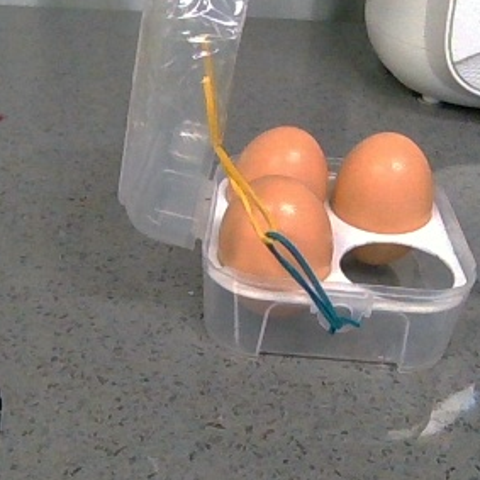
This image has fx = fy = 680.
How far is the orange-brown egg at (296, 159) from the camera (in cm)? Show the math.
Actual size: about 3.3 cm
Opposite edges: (246, 146), (326, 168)
Size in the image = sqrt((326 - 246)^2 + (168 - 146)^2) = 83 px
Distance from the camera = focal length * actual size / size in the image = 680 * 3.3 / 83 = 27.0 cm
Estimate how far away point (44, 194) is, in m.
0.35
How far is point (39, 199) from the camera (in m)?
0.34
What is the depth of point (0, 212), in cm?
32.9
